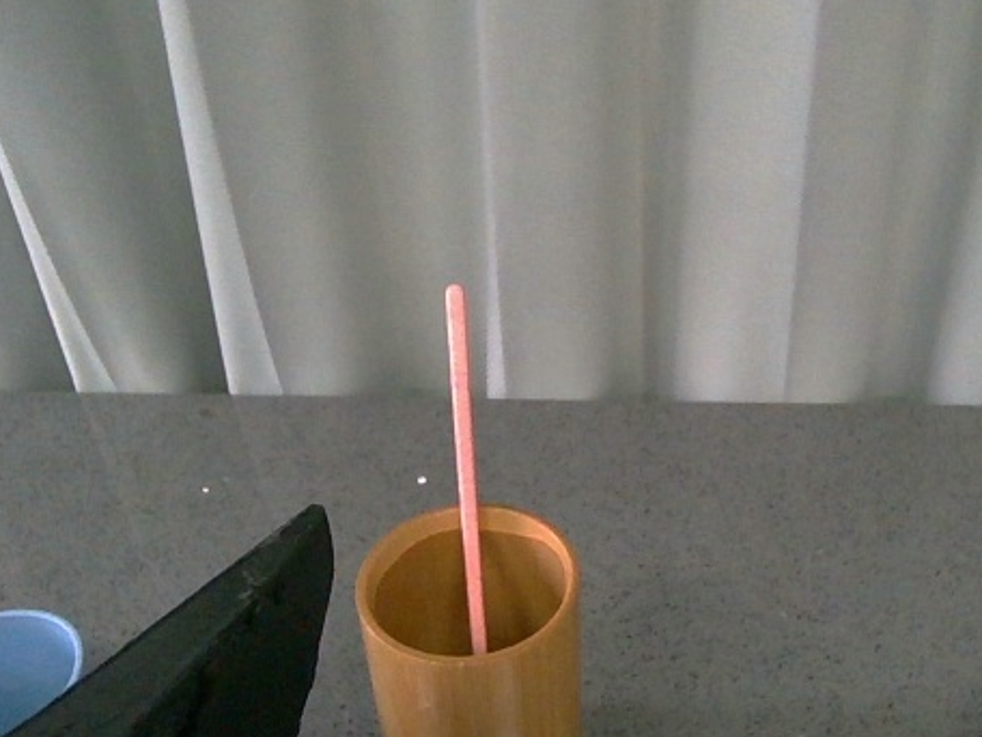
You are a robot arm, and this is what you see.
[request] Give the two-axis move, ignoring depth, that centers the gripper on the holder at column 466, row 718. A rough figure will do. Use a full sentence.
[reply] The gripper is lined up with the holder once it moves 5 cm to the left and 19 cm down.
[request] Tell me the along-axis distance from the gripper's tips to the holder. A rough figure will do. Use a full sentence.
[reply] Along the tool axis, the holder sits beyond the tool tip by 11 cm.
